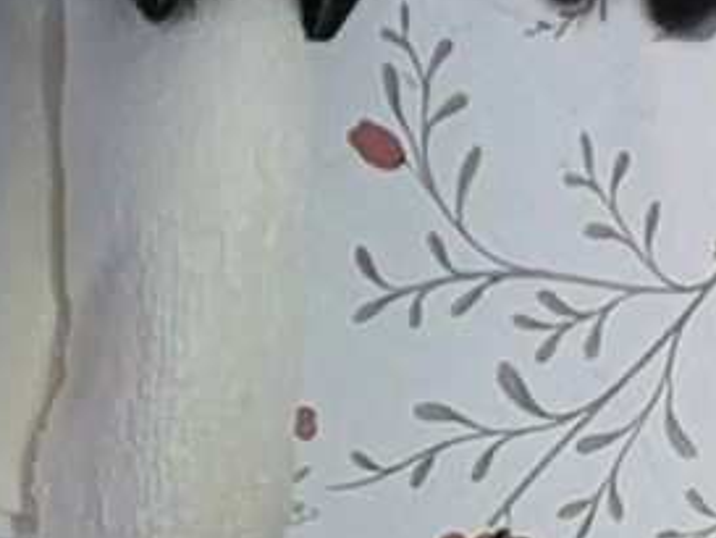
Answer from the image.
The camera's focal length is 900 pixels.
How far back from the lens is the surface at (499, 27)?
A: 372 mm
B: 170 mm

B

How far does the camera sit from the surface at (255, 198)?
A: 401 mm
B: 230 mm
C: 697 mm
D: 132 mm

D

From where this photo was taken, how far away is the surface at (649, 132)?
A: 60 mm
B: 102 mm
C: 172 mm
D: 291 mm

C

